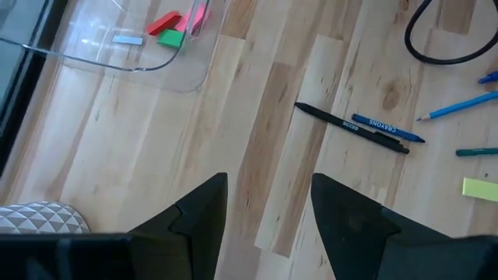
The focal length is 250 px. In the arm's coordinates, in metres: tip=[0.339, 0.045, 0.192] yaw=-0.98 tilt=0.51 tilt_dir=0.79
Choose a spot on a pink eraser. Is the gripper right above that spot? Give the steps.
Pink eraser: pixel (180, 27)
Where the gripper would land: (278, 181)
Error right in the picture: about -0.125 m
Error up in the picture: about 0.204 m
Picture right, in the arm's axes = (cos(yaw), sin(yaw)) = (cos(-0.98), sin(-0.98)) = (0.557, -0.830)
Picture up, in the arm's axes = (-sin(yaw), cos(yaw)) = (0.830, 0.557)
Move = error right * picture right + error up * picture up = -0.125 * (0.557, -0.830) + 0.204 * (0.830, 0.557) = (0.100, 0.217) m
Target = tip + move = (0.339, 0.045) + (0.100, 0.217) = (0.439, 0.262) m
Distance to move = sqrt(0.100^2 + 0.217^2) = 0.239 m
Lined up (within 0.02 m)? 0.239 >= 0.02, so no
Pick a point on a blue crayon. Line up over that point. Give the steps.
Blue crayon: pixel (390, 129)
Where the gripper would land: (278, 181)
Error right in the picture: about 0.133 m
Error up in the picture: about 0.060 m
Picture right, in the arm's axes = (cos(yaw), sin(yaw)) = (cos(-0.98), sin(-0.98)) = (0.557, -0.830)
Picture up, in the arm's axes = (-sin(yaw), cos(yaw)) = (0.830, 0.557)
Move = error right * picture right + error up * picture up = 0.133 * (0.557, -0.830) + 0.060 * (0.830, 0.557) = (0.124, -0.077) m
Target = tip + move = (0.339, 0.045) + (0.124, -0.077) = (0.463, -0.032) m
Distance to move = sqrt(0.124^2 + (-0.077)^2) = 0.146 m
Lined up to begin with (within 0.02 m)? 0.146 >= 0.02, so no
